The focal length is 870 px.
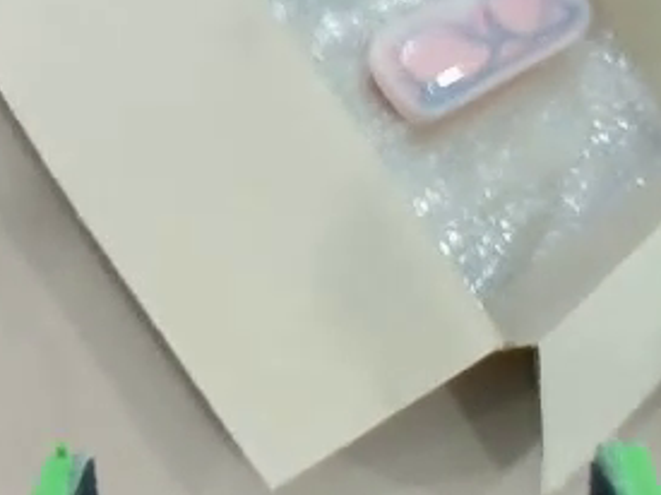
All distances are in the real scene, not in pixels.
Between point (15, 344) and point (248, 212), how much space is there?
13.3 cm

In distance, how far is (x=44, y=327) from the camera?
0.411 metres

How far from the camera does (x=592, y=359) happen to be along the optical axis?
0.421m

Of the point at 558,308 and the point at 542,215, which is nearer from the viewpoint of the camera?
the point at 558,308

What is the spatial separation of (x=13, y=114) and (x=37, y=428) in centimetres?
16.2

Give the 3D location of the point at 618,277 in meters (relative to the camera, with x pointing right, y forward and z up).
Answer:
(0.140, 0.409, -0.015)

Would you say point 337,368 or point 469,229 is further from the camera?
point 469,229

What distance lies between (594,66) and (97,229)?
344mm

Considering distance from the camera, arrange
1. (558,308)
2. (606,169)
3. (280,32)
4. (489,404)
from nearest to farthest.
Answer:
(280,32), (558,308), (489,404), (606,169)

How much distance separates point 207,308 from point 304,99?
105mm

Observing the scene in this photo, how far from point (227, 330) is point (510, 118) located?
0.237m

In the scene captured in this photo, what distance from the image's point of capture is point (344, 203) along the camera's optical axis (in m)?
0.385

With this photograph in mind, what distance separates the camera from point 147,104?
0.391m

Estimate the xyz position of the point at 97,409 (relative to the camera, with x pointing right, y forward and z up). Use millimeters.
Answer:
(-114, 411, -80)

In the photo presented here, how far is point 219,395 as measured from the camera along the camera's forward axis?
400 millimetres

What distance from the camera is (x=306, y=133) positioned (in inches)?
15.13

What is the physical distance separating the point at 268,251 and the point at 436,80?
173 mm

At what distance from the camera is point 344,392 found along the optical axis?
0.394 m

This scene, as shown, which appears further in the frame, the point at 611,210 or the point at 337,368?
the point at 611,210

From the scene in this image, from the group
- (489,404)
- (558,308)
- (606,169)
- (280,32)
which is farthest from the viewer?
(606,169)

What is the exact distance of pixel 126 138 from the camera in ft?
1.291

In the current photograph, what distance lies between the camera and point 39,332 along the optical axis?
0.410 metres

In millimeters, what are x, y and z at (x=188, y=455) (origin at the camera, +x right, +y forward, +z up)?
(-70, 423, -104)
